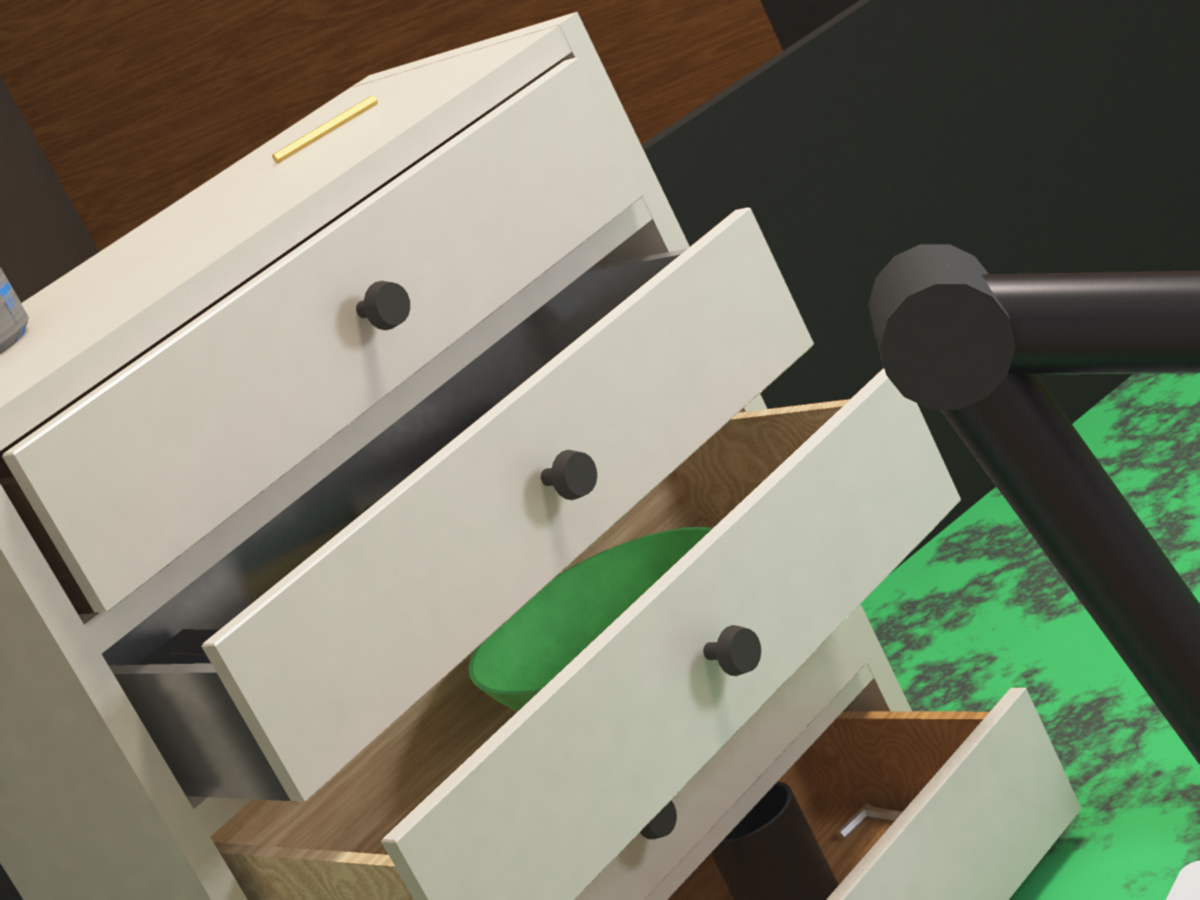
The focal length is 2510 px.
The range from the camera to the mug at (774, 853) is 1.59 metres.
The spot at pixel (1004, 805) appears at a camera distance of 1.56 metres.
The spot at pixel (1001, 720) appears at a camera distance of 1.56 metres.
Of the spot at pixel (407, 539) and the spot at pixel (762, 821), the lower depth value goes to the spot at pixel (407, 539).
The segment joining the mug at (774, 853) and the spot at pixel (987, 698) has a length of 0.32 metres.
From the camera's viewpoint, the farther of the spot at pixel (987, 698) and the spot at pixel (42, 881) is the spot at pixel (987, 698).
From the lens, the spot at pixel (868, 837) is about 1.70 metres away.
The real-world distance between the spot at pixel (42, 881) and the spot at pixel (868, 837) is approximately 0.56 metres.
